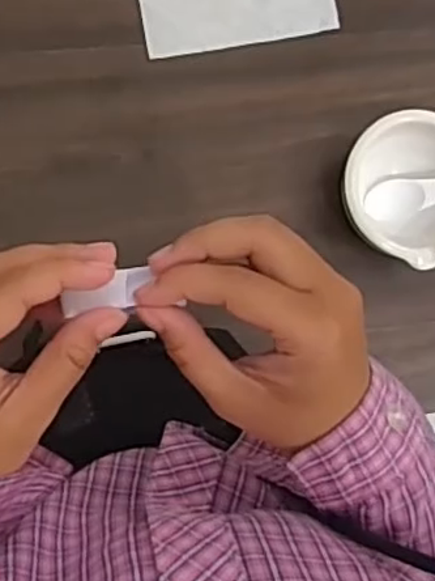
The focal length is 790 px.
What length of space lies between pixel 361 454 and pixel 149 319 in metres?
0.097

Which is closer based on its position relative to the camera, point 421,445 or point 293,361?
point 293,361

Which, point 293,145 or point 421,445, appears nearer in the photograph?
point 421,445

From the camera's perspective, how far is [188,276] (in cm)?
28.0

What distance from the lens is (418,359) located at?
1.937 feet

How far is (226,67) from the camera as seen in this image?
57.0 cm

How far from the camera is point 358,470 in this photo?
305 millimetres

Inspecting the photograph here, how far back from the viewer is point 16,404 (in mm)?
277

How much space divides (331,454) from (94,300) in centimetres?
10.7

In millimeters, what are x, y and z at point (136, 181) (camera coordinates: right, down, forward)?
(-57, -76, 561)

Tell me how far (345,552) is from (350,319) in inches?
3.43

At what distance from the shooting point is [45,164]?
0.550 metres

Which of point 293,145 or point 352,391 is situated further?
point 293,145

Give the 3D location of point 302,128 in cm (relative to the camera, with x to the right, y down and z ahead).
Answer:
(6.0, -11.4, 57.2)

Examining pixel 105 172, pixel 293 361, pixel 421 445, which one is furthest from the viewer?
pixel 105 172

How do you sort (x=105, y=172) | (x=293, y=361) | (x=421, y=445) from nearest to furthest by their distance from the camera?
(x=293, y=361), (x=421, y=445), (x=105, y=172)

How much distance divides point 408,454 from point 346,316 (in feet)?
0.228

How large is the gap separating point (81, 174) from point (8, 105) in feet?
0.221

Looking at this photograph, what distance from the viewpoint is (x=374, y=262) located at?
58.4 cm

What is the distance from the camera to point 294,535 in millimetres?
295

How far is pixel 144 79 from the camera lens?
0.566 m

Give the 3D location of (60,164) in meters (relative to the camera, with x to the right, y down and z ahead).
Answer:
(-0.109, -0.087, 0.553)
